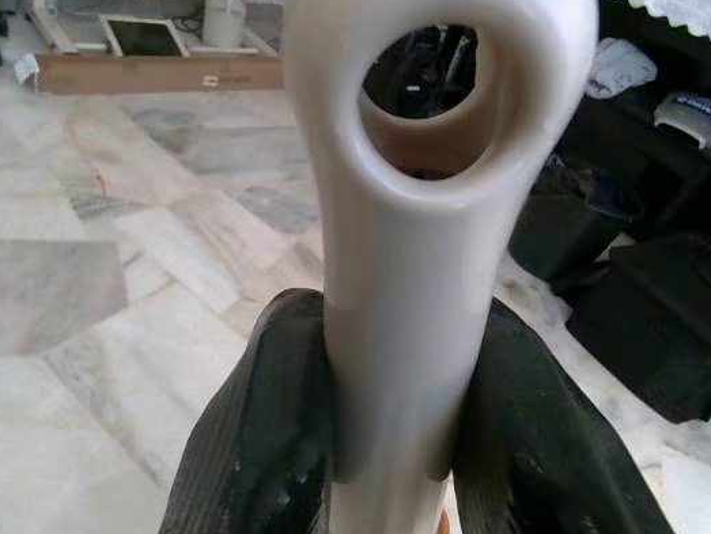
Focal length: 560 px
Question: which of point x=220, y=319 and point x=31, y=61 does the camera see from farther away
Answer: point x=31, y=61

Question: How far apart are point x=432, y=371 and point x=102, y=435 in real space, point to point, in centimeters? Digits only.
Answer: 90.9

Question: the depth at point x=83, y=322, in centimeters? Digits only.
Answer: 97.8

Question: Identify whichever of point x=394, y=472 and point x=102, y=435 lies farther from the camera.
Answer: point x=102, y=435

